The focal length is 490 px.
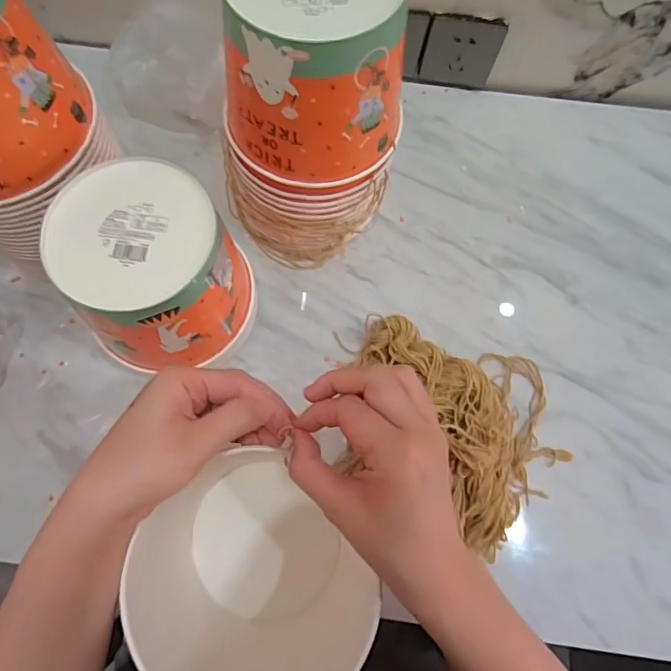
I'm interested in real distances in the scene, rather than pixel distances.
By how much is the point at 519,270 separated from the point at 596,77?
0.908 feet

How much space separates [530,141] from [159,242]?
474 millimetres

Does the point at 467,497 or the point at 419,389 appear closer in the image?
the point at 419,389

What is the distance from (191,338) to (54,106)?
0.21 metres

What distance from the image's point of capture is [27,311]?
1.620ft

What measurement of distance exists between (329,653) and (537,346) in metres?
0.34

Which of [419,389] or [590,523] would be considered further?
[590,523]

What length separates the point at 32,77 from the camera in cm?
31.8

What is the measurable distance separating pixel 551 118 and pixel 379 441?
0.53 m

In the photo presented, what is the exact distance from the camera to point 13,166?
1.119 feet

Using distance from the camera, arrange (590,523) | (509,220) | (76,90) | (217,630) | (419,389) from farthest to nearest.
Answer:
1. (509,220)
2. (590,523)
3. (217,630)
4. (76,90)
5. (419,389)

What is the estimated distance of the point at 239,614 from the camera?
0.43 meters

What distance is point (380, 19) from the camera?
30.9 cm

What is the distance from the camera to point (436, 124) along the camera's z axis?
593 mm

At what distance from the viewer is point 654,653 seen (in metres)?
0.45

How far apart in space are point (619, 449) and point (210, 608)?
1.322 ft

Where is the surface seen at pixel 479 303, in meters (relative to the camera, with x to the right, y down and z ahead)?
(0.153, -0.035, 0.529)

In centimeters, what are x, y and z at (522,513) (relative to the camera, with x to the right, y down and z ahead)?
(17.0, 16.2, 47.3)

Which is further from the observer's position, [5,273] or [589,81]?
[589,81]

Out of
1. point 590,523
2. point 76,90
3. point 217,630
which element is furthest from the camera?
point 590,523

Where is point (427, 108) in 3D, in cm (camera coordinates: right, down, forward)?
(11.4, -28.4, 59.7)

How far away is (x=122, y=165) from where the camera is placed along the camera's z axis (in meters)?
0.36

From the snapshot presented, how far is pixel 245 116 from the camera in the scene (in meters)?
0.38
